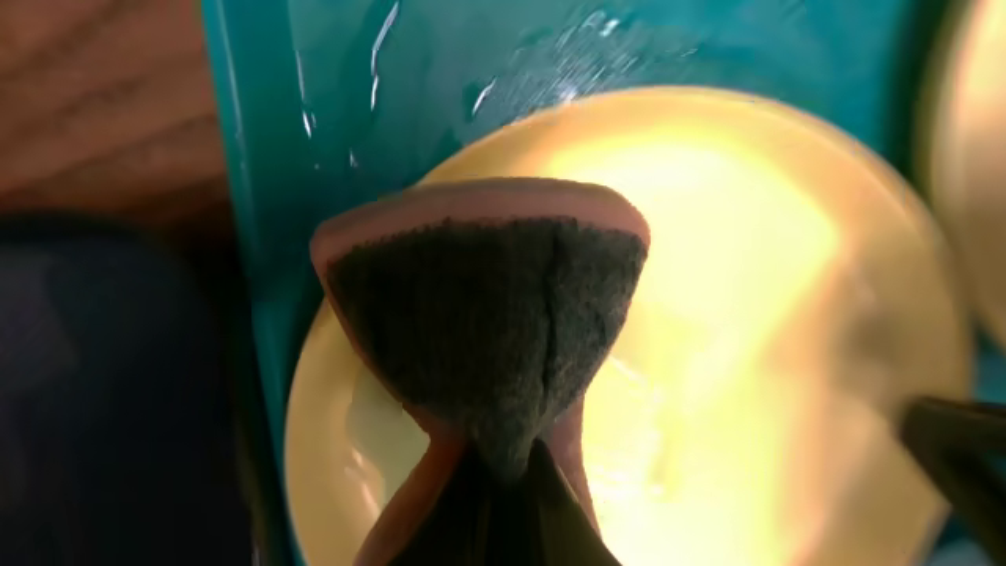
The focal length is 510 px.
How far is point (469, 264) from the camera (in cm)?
8.8
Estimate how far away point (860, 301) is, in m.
0.149
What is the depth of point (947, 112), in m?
0.135
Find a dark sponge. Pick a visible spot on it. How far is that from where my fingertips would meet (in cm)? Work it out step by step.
Where the fingertips would meet: at (500, 465), depth ~ 9.5 cm
Dark sponge: at (483, 305), depth ~ 8.7 cm
Ahead = object depth - fingertip depth = 8.7 - 9.5 = -0.8 cm
Right of the fingertips ~ -0.3 cm
Down from the fingertips ~ -3.0 cm
Distance = sqrt(ahead**2 + right**2 + down**2) = sqrt((-0.8)**2 + (-0.3)**2 + (-3.0)**2) = 3.1 cm
